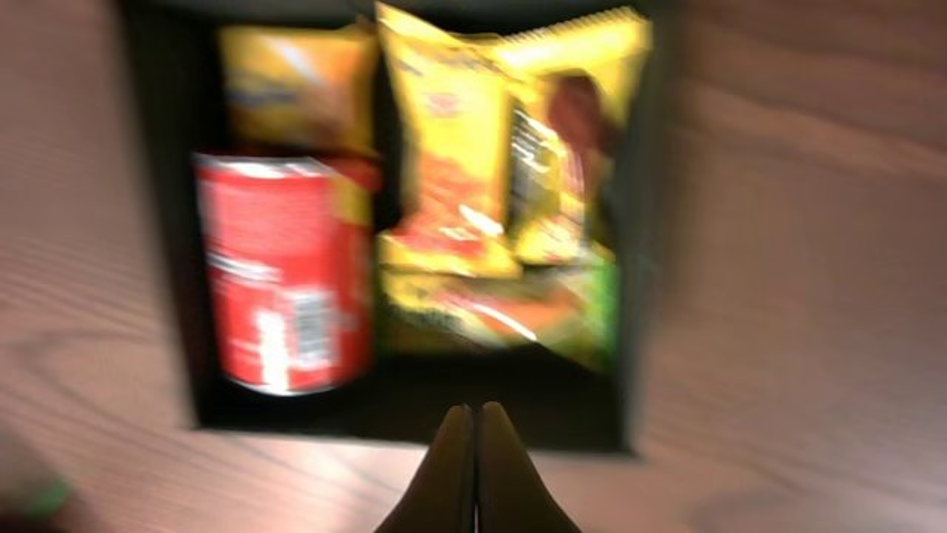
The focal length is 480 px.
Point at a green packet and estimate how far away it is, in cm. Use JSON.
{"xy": [449, 313], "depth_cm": 24.2}
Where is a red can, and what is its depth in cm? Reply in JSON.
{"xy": [284, 208], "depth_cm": 19.1}
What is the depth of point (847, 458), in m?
0.266
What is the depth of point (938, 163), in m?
0.219
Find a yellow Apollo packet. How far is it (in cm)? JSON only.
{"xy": [298, 71], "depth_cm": 21.3}
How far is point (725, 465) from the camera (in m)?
0.277
